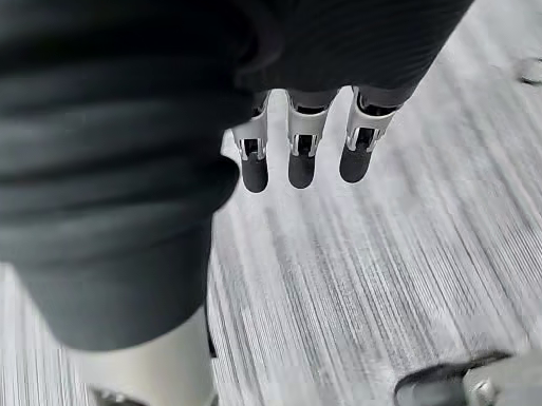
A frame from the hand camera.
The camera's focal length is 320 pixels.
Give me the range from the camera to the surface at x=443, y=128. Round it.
23 in
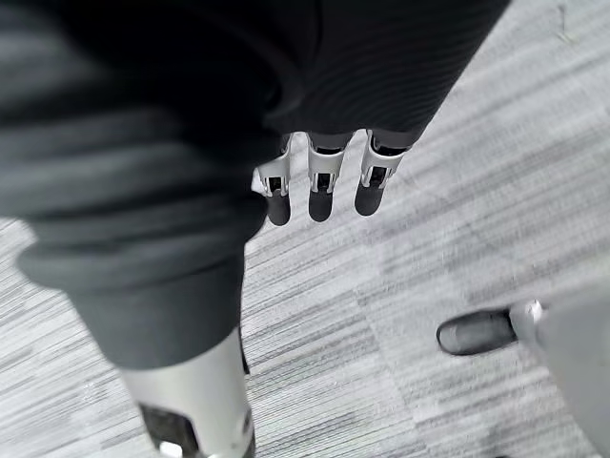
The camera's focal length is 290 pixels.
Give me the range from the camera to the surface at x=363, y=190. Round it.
6 in
